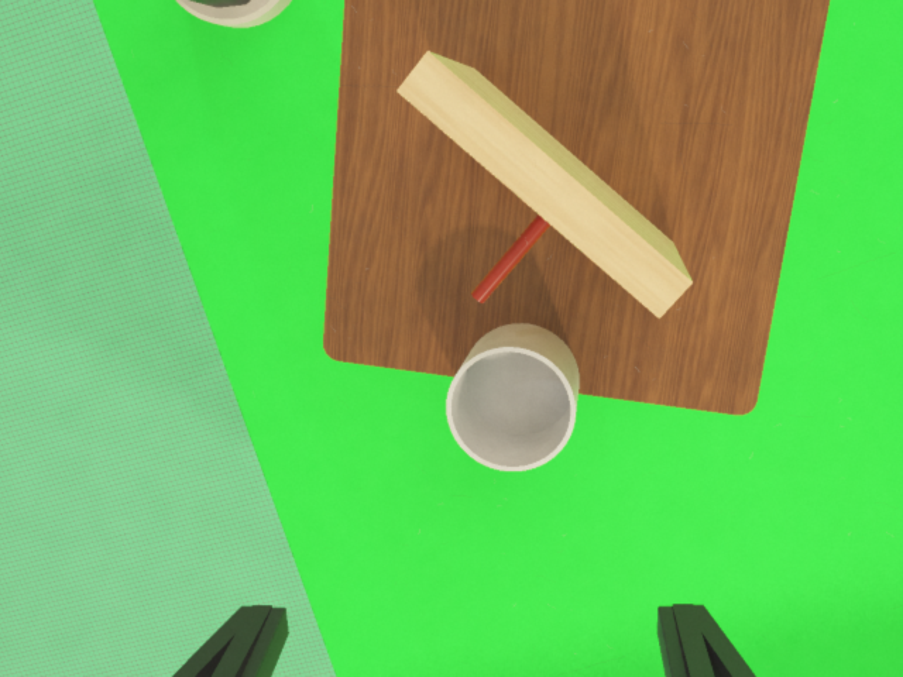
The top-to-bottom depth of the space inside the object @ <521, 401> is 0.060 m.
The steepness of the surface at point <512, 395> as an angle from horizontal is 0°.
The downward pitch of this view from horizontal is 74°.
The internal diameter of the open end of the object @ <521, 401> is 0.073 m.
